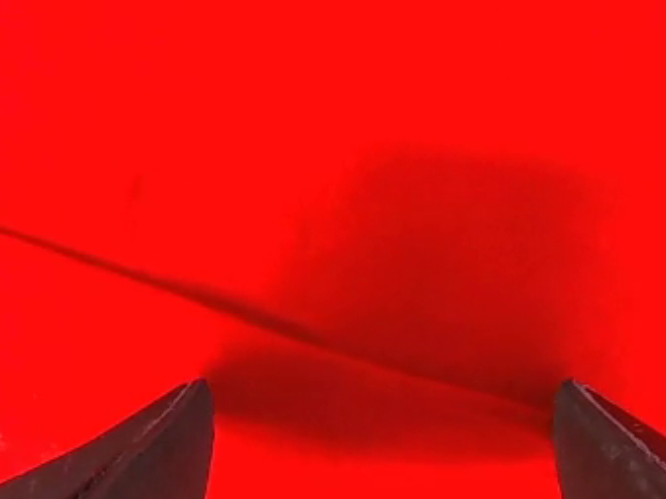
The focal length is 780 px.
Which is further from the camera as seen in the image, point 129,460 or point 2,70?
point 2,70

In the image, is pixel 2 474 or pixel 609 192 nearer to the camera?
pixel 609 192

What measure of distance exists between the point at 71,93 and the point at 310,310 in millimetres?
56

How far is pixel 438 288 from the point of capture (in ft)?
0.47

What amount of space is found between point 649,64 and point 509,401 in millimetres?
68

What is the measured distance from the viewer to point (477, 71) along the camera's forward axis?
0.411ft

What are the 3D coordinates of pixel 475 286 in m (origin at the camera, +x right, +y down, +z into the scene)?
(0.026, 0.007, 0.141)

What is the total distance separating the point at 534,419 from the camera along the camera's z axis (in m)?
0.15

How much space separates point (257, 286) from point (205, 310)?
12mm

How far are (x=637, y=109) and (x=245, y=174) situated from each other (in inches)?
2.62

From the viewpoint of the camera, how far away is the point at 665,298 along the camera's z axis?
0.452 ft

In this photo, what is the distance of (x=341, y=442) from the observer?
0.16 meters

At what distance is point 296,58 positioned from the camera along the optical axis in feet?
0.42

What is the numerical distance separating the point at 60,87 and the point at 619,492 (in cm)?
10.9

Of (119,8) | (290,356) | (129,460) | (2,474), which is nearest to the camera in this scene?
(129,460)

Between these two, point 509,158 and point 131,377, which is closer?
point 509,158

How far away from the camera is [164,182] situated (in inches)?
5.49

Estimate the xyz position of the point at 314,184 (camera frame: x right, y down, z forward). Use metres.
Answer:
(-0.003, -0.011, 0.136)

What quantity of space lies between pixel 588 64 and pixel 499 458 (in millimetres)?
80

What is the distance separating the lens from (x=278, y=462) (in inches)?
6.43

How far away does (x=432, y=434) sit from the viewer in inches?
6.13

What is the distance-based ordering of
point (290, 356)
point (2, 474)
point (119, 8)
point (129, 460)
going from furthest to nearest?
point (2, 474), point (290, 356), point (119, 8), point (129, 460)

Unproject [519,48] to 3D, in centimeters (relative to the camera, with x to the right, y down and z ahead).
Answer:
(2.9, -3.2, 12.3)
